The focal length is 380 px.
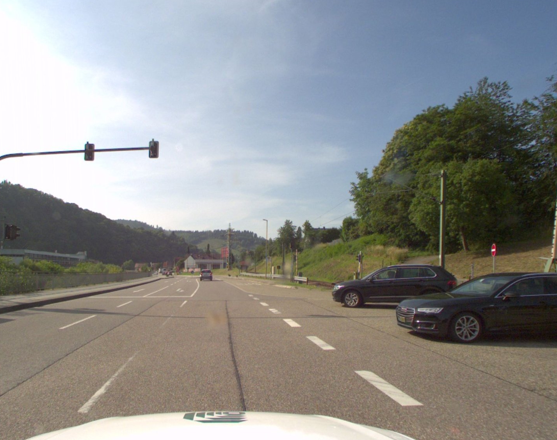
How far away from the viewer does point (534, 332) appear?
8.51 meters

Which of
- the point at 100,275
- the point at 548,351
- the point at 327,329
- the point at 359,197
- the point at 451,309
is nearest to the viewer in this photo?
the point at 548,351

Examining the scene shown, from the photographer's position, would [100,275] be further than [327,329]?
Yes

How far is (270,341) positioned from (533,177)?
43.3 m

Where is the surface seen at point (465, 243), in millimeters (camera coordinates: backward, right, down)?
(-39826, 17196, 2439)

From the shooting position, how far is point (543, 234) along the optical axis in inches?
1620

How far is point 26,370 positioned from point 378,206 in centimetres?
4704

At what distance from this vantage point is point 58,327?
899cm

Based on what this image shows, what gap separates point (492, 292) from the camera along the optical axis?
28.9 ft

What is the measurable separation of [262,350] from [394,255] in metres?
39.6

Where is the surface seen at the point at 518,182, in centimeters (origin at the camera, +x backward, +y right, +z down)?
(-4319, 2296, -327)

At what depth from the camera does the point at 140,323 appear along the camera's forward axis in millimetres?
10004

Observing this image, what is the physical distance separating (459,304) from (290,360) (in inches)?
159

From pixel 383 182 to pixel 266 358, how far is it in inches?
1893

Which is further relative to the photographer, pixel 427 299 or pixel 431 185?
pixel 431 185

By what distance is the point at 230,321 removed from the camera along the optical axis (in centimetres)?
1097

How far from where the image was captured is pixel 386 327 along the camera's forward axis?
1019 centimetres

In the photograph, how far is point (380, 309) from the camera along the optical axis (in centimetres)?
1465

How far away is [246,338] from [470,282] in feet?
18.2

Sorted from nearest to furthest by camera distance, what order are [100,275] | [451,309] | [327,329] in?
[451,309] → [327,329] → [100,275]

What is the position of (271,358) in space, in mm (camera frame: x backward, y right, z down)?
(-6382, -133, 2358)

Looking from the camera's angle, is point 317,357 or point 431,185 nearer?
point 317,357

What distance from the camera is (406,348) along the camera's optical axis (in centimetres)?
760
